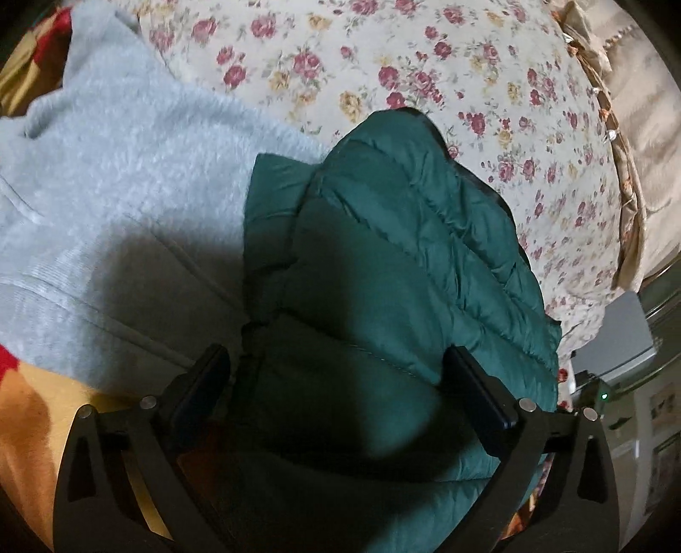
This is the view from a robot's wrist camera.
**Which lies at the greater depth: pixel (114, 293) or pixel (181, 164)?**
Pixel (181, 164)

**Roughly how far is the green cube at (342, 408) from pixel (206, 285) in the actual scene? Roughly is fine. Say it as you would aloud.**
Not in frame

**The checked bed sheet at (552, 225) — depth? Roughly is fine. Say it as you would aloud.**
Not in the image

